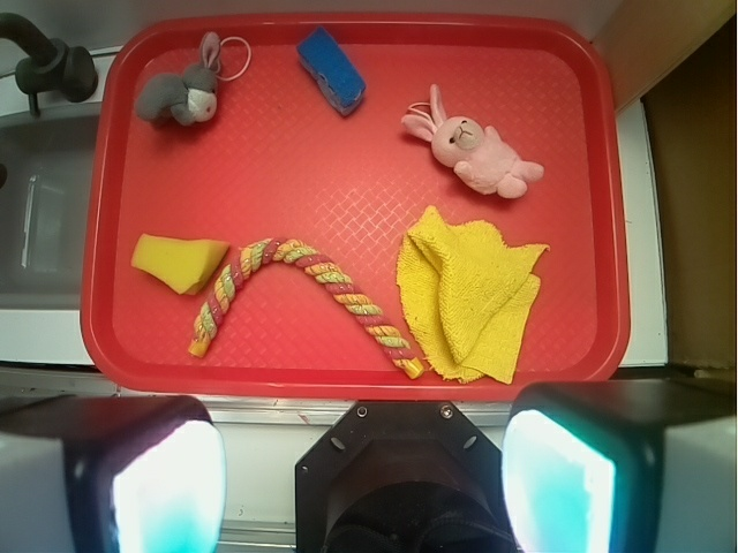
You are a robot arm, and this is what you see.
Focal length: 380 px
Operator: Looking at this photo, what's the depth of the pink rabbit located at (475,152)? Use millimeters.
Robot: approx. 286 millimeters
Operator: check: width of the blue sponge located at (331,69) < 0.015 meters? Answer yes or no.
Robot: no
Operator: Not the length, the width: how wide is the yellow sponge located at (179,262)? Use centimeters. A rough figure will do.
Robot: approx. 4 centimeters
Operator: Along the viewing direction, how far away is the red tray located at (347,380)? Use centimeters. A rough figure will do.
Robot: approx. 29 centimeters
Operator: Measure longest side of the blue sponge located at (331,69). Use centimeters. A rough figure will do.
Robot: approx. 7 centimeters
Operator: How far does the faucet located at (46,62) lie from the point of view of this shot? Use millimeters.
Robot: approx. 278 millimeters
